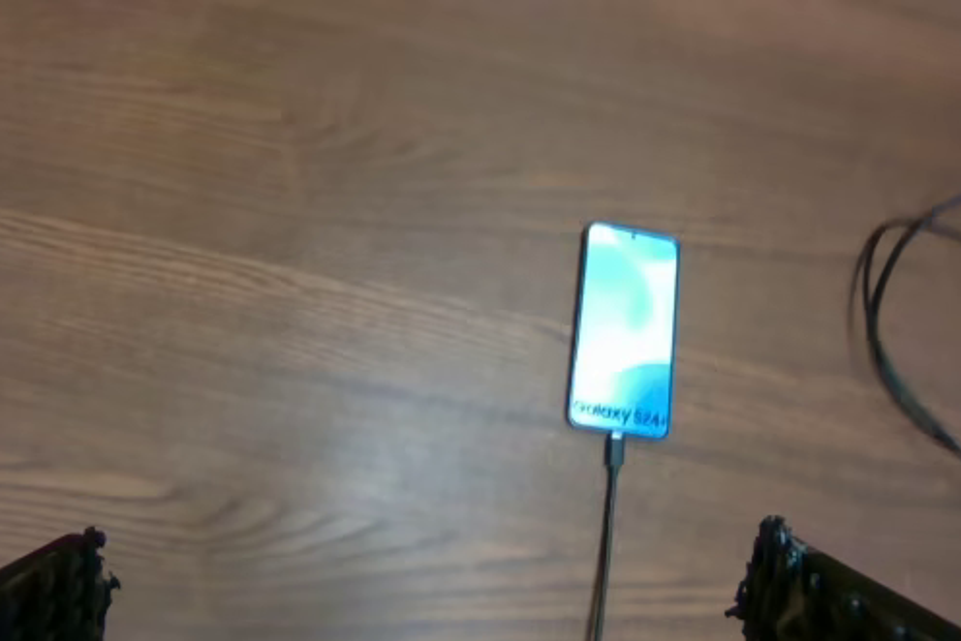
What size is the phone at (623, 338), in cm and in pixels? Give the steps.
True size ≈ 15.5 cm
Opposite edges: (617, 430), (631, 229)
Size in the image = sqrt((631 - 617)^2 + (430 - 229)^2) = 201 px
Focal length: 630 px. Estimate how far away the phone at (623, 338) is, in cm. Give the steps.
Depth = focal length * true size / size in the image = 630 * 15.5 / 201 = 48.6 cm
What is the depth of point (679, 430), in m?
0.460
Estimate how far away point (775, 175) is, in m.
0.524
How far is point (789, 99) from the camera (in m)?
0.545
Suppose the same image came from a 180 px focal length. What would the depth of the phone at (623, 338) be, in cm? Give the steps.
Depth = focal length * true size / size in the image = 180 * 15.5 / 201 = 13.9 cm
